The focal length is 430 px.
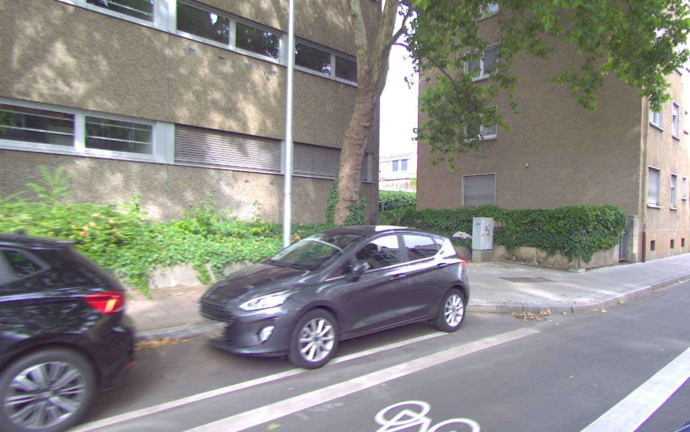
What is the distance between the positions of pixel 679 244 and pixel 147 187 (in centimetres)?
2136

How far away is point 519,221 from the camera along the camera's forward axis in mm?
13309

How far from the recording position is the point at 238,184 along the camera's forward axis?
14.3 m

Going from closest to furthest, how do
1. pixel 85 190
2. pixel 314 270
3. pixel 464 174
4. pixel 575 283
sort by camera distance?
pixel 314 270
pixel 575 283
pixel 85 190
pixel 464 174

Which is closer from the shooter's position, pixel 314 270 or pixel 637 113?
pixel 314 270

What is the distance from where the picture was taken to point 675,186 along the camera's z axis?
18.9 metres

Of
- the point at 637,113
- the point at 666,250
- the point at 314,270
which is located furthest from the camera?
the point at 666,250

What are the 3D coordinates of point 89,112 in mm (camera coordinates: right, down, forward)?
(-6948, -2710, 11637)

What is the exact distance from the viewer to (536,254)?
12848 millimetres

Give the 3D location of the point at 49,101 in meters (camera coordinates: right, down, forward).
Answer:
(-7.48, -2.79, 10.85)

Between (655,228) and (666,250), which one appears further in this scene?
(666,250)

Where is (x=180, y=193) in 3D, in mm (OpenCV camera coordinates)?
(-5018, -651, 13029)

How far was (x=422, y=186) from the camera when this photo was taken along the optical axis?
74.7 feet

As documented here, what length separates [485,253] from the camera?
13.4 m

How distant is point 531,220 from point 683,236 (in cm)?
1114

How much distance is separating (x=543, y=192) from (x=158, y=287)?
15.7 m

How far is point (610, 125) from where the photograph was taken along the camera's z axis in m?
16.0

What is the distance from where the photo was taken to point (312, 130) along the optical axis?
16.2 metres

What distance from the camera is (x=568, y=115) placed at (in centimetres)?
1720

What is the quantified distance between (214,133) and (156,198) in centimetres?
276

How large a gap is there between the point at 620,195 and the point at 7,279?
17.9m

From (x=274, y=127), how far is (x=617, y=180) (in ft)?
41.5

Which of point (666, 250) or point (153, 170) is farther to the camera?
point (666, 250)
